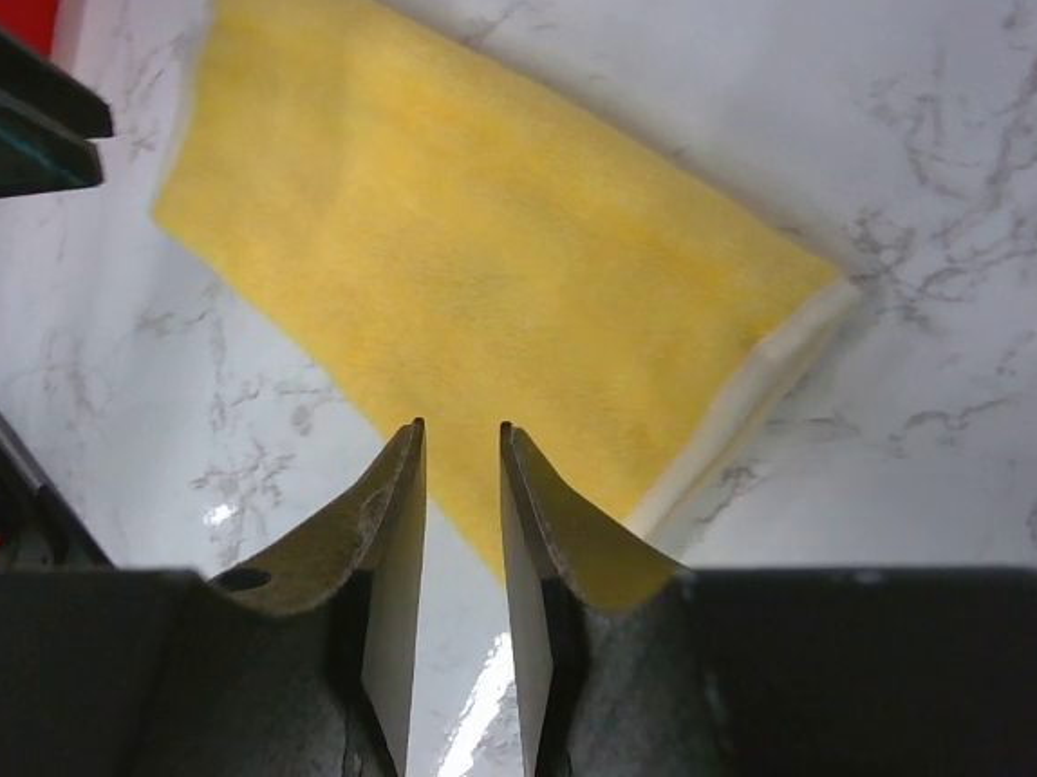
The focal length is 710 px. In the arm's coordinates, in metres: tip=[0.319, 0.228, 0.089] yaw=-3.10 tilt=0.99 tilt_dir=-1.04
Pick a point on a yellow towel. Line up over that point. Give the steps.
Yellow towel: pixel (483, 257)
Going straight down, the gripper lands at: (585, 413)
Gap right in the image ≈ -0.035 m
Gap up in the image ≈ 0.046 m
Image right, in the arm's axes = (cos(yaw), sin(yaw)) = (cos(-3.10), sin(-3.10)) = (-0.999, -0.042)
Image up, in the arm's axes = (-sin(yaw), cos(yaw)) = (0.042, -0.999)
Move = gap right × image right + gap up × image up = -0.035 × (-0.999, -0.042) + 0.046 × (0.042, -0.999) = (0.037, -0.044) m
New position = tip + move = (0.319, 0.228) + (0.037, -0.044) = (0.356, 0.184) m
Length of the move = √(0.037² + (-0.044)²) = 0.057 m
Lined up to begin with (within 0.02 m)? 0.057 ≥ 0.02, so no
